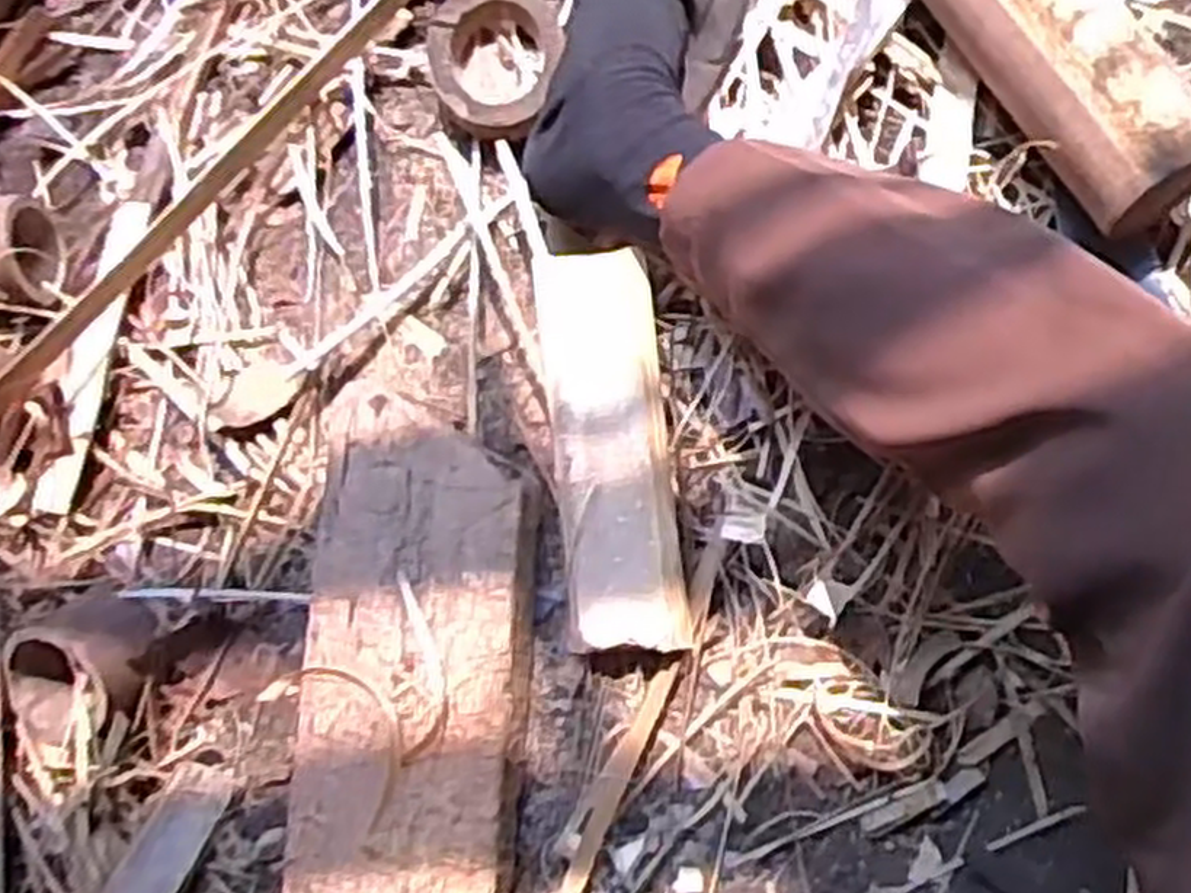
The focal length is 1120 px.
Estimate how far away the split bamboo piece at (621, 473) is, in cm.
65.8
